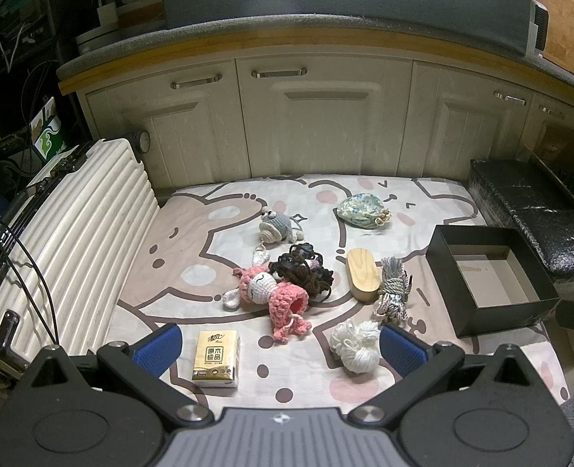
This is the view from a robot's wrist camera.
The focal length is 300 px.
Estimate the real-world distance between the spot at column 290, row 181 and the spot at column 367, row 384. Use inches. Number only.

18.4

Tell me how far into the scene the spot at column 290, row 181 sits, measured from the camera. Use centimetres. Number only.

67.8

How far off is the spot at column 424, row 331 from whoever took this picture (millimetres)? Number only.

387

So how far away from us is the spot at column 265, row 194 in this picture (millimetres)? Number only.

649

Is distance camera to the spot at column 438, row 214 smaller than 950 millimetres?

yes

